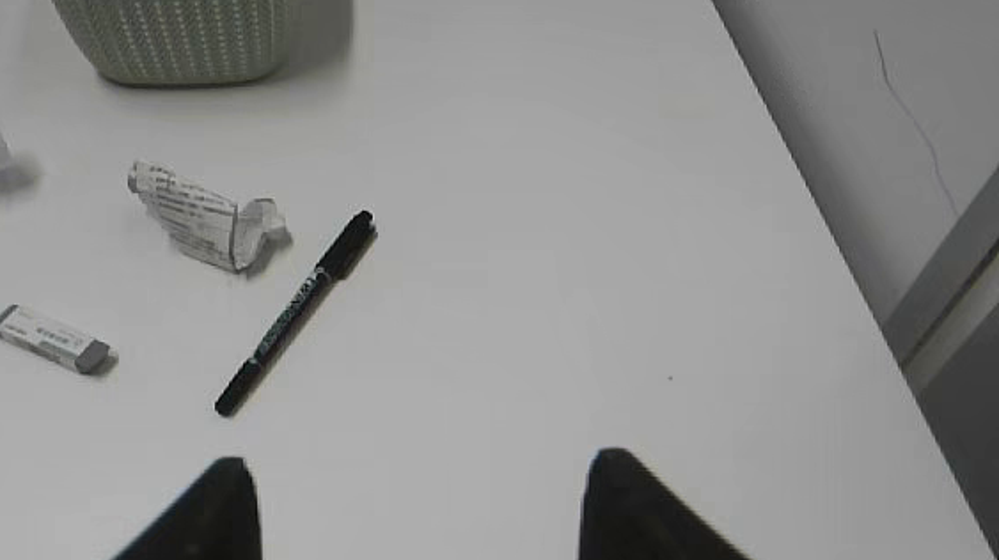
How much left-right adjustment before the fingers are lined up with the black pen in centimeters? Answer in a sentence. With respect to the gripper tips, the lateral displacement of the black pen is 3.9 centimetres left.
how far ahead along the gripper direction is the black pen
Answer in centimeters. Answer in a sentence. Ignoring sideways offset, the black pen is ahead of the fingertips along the gripper's pointing direction by 31.9 centimetres.
